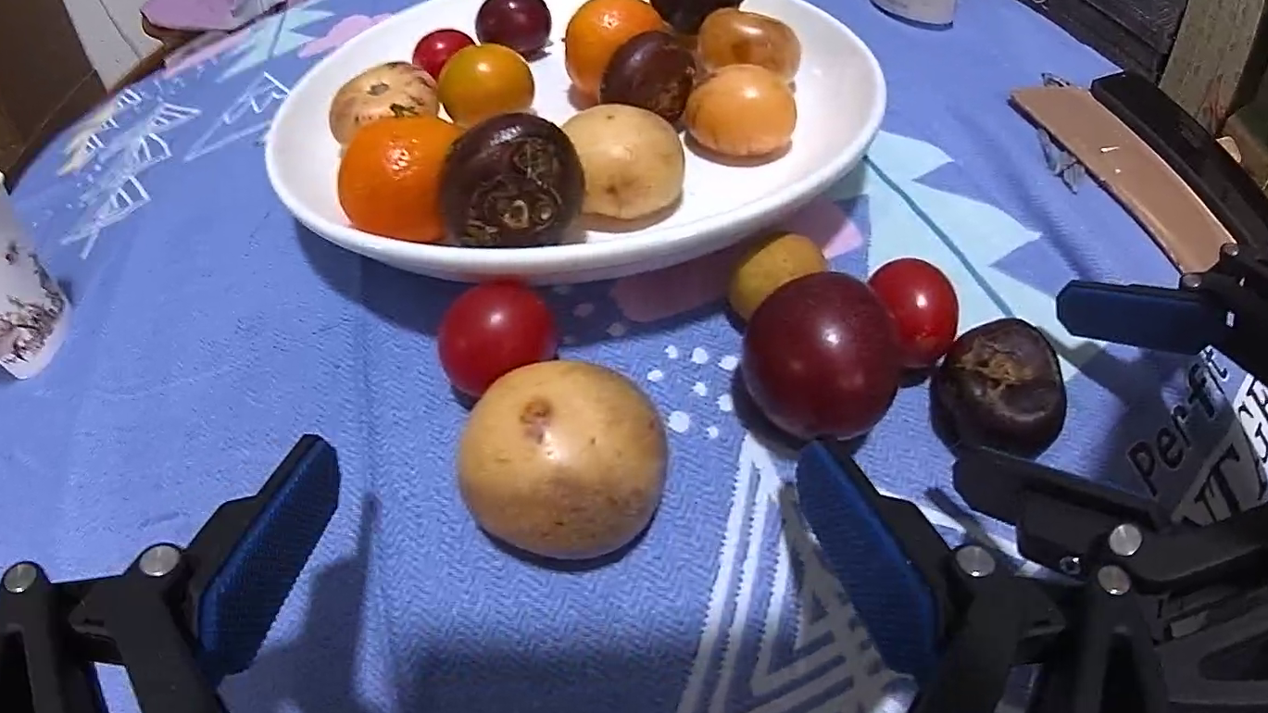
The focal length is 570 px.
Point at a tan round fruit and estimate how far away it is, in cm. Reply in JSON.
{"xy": [561, 456], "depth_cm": 10.4}
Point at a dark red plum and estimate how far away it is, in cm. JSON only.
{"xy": [821, 353], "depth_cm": 11.5}
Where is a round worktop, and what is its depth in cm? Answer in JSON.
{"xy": [158, 433], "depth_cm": 15.6}
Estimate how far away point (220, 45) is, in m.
0.43
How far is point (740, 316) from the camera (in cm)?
15.4
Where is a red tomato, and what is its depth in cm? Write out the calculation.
Pixel: (496, 333)
Edge pixels: (440, 362), (546, 305)
Span in the image = √((546 − 440)² + (362 − 305)²) = 120 px
Physical span ≈ 3.0 cm
Distance = focal length × physical span ÷ span in the image = 570 × 3.0 ÷ 120 = 14.2 cm
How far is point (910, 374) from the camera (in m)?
0.14
